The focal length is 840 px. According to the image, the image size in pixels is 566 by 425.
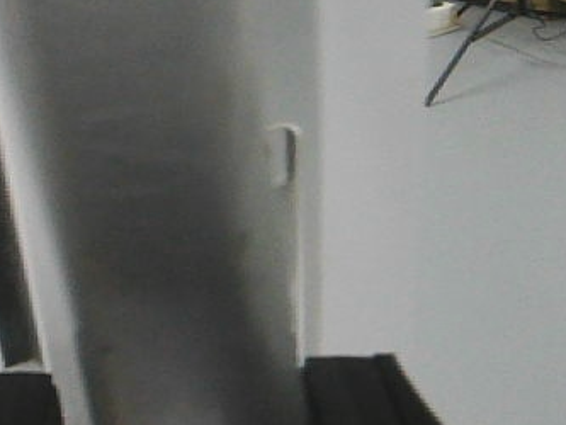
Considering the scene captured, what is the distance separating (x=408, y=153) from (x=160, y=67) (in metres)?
0.177

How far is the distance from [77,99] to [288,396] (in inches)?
1.74

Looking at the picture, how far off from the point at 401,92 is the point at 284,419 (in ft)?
0.514

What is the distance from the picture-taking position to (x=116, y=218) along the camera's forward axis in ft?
0.287

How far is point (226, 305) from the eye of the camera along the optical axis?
0.095 metres

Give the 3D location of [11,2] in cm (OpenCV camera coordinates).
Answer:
(-2.6, -2.0, 7.7)

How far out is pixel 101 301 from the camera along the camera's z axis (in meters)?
0.091

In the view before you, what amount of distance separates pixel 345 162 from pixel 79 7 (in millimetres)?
178

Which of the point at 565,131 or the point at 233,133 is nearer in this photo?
the point at 233,133

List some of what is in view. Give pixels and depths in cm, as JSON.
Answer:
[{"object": "curved grey handle", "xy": [157, 257], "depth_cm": 9.1}]

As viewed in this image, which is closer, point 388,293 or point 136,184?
point 136,184

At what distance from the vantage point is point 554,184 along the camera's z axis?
2.116 m

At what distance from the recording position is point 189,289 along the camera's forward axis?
93mm

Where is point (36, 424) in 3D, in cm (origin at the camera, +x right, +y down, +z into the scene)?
(-2.8, 2.5, 9.5)

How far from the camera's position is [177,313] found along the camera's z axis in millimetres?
94

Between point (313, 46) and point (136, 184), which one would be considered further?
point (313, 46)

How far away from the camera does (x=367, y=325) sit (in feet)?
0.926

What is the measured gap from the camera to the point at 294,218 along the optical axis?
0.830 ft
